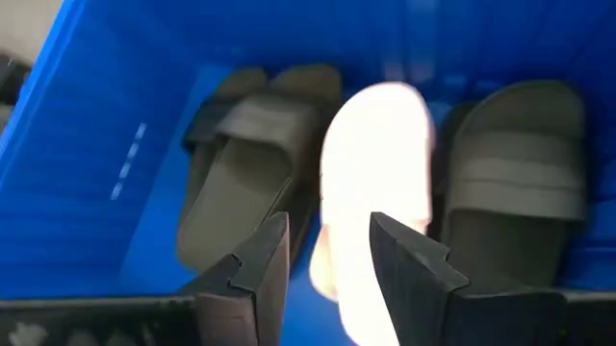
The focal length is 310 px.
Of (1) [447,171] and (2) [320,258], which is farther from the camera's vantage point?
(2) [320,258]

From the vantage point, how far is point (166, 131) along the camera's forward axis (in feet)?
1.660

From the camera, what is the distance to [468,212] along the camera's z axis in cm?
25.4

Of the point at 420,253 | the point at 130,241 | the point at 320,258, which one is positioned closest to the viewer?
the point at 420,253

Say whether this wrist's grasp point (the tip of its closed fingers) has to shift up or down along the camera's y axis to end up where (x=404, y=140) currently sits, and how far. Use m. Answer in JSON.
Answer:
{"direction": "up", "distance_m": 0.045}

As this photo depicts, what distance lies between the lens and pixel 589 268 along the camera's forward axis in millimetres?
199

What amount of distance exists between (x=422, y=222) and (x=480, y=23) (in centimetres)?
15.9

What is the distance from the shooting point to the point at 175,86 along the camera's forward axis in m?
0.496

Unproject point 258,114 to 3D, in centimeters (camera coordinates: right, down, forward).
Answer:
(-4.9, -5.8, 32.2)

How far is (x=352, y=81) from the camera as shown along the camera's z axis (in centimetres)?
38.8

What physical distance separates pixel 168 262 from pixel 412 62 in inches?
16.71

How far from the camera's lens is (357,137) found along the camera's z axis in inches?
11.34

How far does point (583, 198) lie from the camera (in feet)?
0.707

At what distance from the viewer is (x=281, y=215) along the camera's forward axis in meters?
0.102

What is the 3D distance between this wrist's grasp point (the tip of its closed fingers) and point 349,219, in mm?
169

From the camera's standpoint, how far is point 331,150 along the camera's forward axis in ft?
0.982

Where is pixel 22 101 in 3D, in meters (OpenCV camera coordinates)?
(-0.315, -0.078, 0.345)

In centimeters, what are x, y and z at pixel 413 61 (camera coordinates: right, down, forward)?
(10.6, -10.8, 30.9)

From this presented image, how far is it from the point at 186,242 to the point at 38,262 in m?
0.239

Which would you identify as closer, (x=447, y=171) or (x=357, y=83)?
(x=447, y=171)

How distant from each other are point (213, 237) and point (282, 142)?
115mm

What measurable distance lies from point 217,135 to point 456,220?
0.855ft

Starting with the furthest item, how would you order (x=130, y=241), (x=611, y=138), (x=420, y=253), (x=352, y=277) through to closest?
(x=130, y=241)
(x=352, y=277)
(x=611, y=138)
(x=420, y=253)

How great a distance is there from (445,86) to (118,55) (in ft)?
1.326

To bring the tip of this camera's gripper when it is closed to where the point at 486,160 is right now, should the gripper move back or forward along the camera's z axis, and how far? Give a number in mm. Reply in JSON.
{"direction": "forward", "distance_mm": 132}

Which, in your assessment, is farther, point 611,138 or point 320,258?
point 320,258

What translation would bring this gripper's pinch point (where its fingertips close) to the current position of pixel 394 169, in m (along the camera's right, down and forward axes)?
(0.065, -0.020, 0.158)
